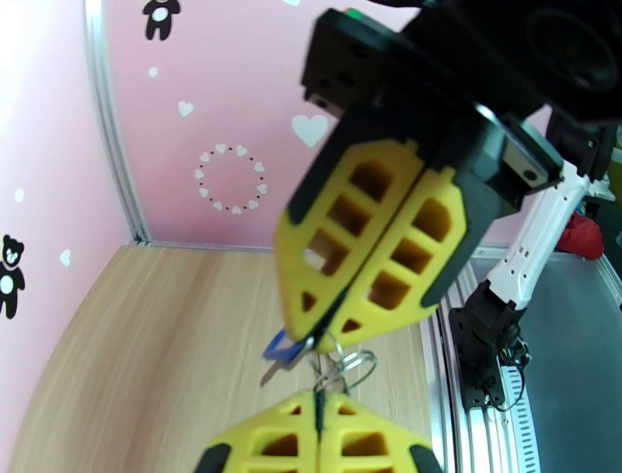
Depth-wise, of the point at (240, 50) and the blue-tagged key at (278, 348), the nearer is the blue-tagged key at (278, 348).
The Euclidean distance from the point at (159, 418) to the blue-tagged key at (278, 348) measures 42 centimetres.
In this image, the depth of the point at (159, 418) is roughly 38 centimetres.
